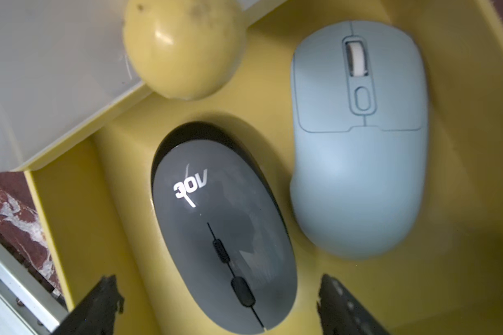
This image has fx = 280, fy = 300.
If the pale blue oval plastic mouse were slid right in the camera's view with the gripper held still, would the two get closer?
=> No.
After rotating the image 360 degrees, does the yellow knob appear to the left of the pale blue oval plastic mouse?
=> Yes.
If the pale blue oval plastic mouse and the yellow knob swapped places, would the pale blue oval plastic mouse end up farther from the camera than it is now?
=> No.
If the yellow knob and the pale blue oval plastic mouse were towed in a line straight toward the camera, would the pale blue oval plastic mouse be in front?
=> No.
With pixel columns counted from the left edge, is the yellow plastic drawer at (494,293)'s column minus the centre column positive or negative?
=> Positive.
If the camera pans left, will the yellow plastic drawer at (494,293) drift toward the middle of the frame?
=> No.
